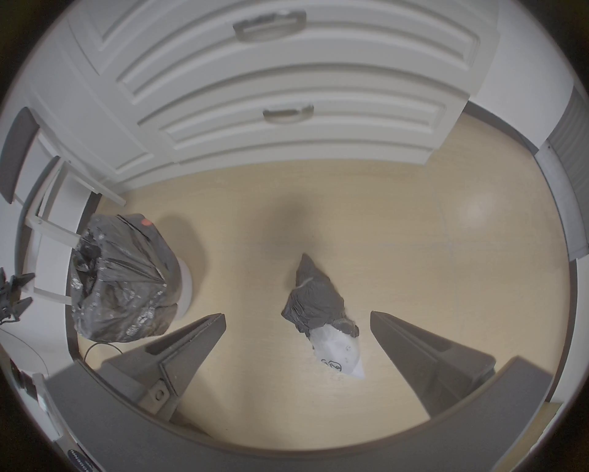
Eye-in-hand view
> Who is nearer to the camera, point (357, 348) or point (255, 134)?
point (357, 348)
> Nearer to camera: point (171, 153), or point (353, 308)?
point (353, 308)
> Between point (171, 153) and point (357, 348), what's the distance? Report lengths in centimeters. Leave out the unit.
67.2
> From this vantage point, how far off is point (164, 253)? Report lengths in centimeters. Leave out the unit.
24.6
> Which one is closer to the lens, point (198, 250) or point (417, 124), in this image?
point (417, 124)
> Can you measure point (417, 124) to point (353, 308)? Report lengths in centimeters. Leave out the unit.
44.0
